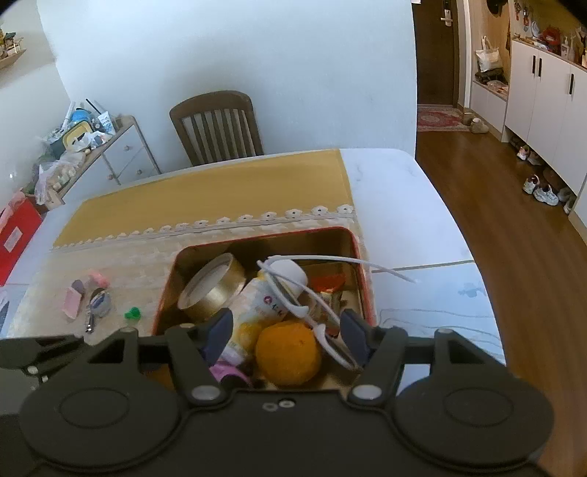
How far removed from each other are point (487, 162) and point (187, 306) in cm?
219.0

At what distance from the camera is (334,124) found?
43.15 inches

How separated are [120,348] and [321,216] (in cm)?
31.2

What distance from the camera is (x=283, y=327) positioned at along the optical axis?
0.204 metres

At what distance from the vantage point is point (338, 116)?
1064 mm

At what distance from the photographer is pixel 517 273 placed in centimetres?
96.9

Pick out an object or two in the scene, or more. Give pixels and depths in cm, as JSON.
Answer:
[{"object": "white sunglasses", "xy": [298, 310], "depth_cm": 20.4}]

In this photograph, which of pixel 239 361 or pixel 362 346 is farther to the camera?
pixel 239 361

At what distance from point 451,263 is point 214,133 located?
1118 mm

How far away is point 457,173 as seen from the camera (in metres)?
1.527

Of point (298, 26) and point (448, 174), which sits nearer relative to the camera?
point (298, 26)

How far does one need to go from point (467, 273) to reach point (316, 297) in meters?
0.186

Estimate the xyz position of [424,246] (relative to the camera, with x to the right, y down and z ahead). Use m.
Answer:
(0.164, -0.007, 0.299)

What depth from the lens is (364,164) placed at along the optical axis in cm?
42.6

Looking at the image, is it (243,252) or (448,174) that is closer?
(243,252)

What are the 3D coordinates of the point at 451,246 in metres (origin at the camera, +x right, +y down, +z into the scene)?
(0.198, -0.007, 0.290)

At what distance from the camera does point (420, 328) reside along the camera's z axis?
23.5 cm

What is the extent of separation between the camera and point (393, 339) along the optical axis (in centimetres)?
8.4
